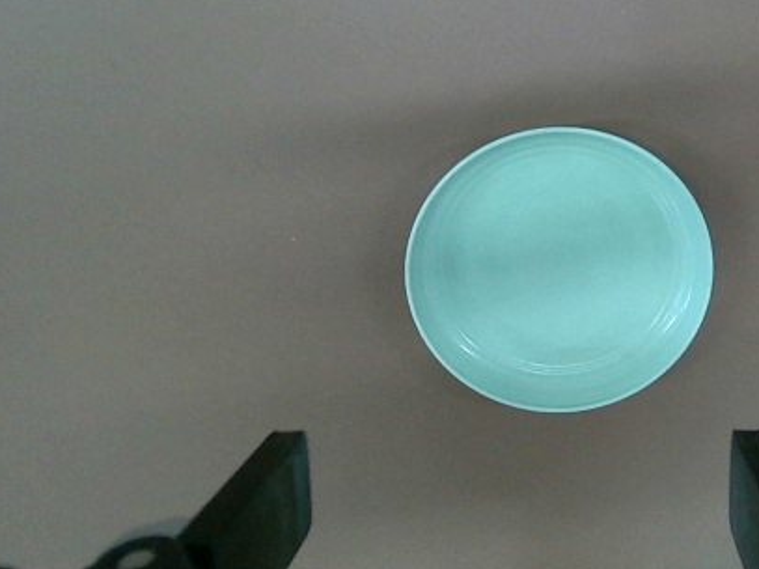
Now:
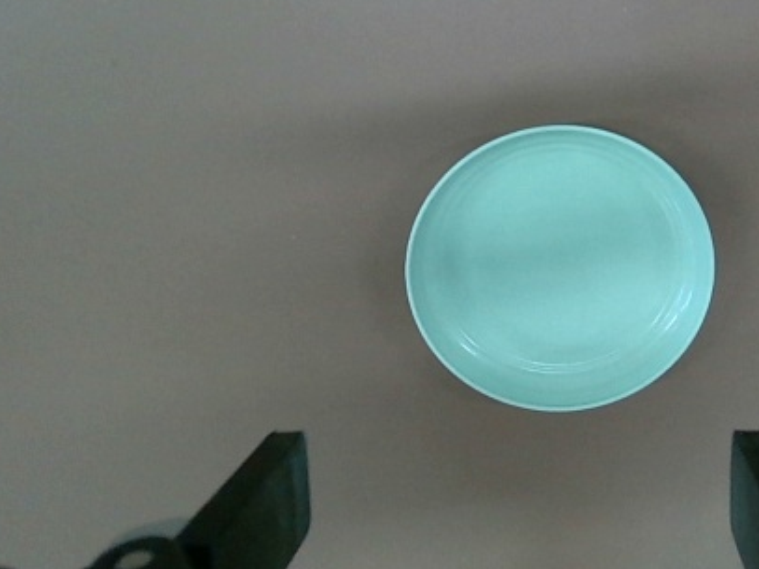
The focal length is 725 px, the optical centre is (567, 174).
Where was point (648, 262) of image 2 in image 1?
[646, 263]
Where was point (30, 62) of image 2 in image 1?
[31, 65]
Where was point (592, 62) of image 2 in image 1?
[590, 64]
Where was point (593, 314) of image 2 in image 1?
[593, 315]
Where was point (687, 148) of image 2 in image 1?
[685, 149]
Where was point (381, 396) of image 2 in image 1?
[381, 397]
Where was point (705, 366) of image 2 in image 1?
[704, 367]
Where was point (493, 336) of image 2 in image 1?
[492, 338]
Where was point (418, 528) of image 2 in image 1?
[418, 530]
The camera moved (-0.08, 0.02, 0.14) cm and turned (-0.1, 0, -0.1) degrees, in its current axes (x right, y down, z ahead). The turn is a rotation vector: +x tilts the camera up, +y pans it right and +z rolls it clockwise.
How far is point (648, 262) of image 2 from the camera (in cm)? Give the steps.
In image 1: (646, 263)
Lens distortion: small
With the camera's turn undone = (646, 263) rotated by (0.1, 0, 0.1) degrees = (646, 262)
Disparity in x = 646 - 648 = -2 px, too small to triangulate
Depth ≈ 48.2 cm
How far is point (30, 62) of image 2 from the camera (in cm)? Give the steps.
In image 1: (31, 65)
Lens distortion: small
With the camera's turn undone = (31, 65) rotated by (0.1, 0, 0.1) degrees = (31, 63)
Disparity in x = 31 - 30 = 1 px, too small to triangulate
Depth ≈ 43.2 cm
